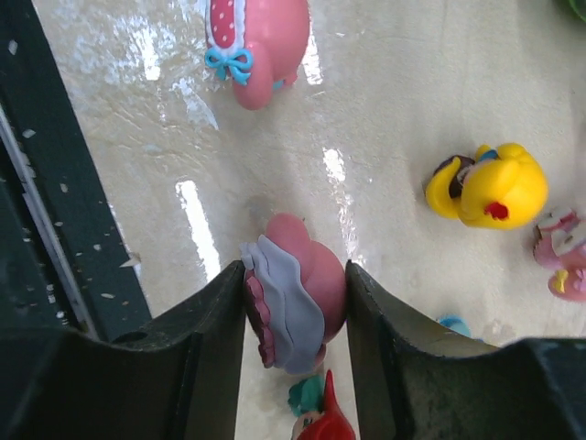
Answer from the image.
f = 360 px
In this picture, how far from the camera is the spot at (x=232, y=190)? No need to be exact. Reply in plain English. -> Maybe 182 mm.
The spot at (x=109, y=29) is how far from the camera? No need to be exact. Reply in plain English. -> Roughly 162 mm from the viewpoint.
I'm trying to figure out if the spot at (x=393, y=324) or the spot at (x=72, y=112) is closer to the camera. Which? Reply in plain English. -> It looks like the spot at (x=393, y=324) is nearer.
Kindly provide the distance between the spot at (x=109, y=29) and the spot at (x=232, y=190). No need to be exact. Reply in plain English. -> Roughly 91 mm in a straight line.
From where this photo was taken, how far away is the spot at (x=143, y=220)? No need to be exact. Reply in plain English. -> I'd estimate 181 mm.
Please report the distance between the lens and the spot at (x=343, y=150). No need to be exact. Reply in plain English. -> 184 mm, roughly.
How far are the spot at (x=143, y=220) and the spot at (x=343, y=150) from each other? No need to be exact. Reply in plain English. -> I'd say 107 mm.
